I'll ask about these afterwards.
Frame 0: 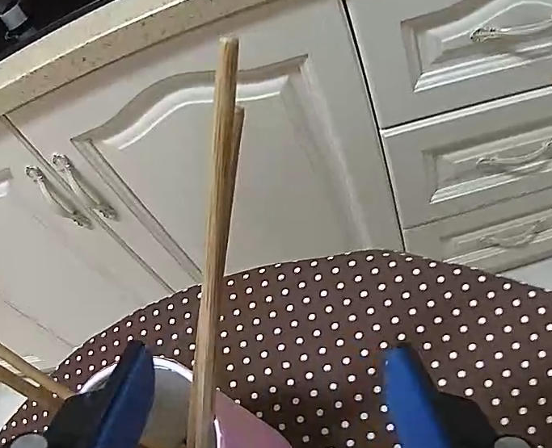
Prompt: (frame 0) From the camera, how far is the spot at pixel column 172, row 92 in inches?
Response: 20.6 inches

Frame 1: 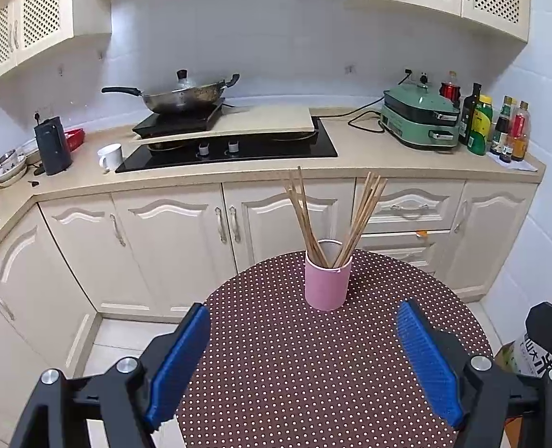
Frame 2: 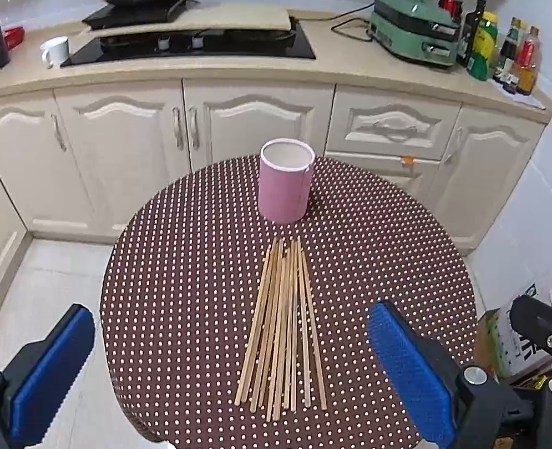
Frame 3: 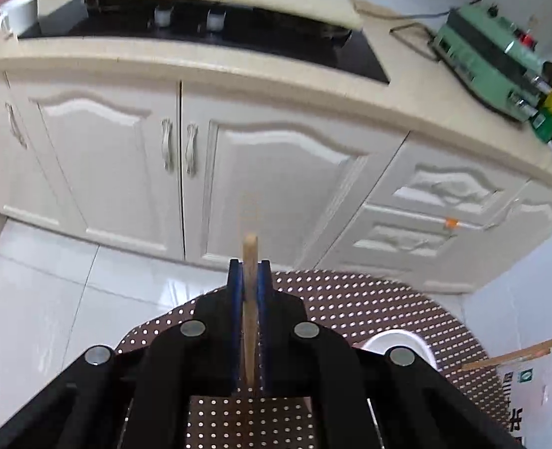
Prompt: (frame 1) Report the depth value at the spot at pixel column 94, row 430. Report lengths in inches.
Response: 32.6 inches

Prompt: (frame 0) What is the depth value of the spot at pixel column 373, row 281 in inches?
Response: 11.9 inches

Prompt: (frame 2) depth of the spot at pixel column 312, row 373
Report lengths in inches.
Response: 15.1 inches

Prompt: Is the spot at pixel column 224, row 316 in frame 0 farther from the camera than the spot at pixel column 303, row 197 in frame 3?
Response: No

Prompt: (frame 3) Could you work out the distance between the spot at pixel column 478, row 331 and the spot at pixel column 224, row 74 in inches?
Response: 53.3 inches

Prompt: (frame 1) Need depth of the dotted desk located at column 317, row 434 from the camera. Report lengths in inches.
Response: 13.2 inches

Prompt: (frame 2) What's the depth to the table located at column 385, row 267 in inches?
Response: 19.7 inches

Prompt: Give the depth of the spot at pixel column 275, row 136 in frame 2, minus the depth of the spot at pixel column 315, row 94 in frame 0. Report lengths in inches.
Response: 16.0 inches

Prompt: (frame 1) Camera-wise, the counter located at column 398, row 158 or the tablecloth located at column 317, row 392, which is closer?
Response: The tablecloth

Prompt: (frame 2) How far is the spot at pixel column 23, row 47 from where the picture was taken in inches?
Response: 39.0 inches

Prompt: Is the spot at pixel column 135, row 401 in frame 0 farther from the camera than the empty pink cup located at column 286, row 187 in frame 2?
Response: No

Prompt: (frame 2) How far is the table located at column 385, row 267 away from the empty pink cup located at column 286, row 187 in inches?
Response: 7.6 inches

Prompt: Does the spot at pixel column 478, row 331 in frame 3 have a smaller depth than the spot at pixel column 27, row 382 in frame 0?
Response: No

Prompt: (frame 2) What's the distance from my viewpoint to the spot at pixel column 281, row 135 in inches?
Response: 37.4 inches

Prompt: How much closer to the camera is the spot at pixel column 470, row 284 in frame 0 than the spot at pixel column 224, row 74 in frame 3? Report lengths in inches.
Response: 5.3 inches

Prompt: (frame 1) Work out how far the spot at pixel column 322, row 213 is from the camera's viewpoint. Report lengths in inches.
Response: 36.4 inches

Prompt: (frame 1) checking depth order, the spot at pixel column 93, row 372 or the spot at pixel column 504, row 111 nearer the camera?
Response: The spot at pixel column 504, row 111

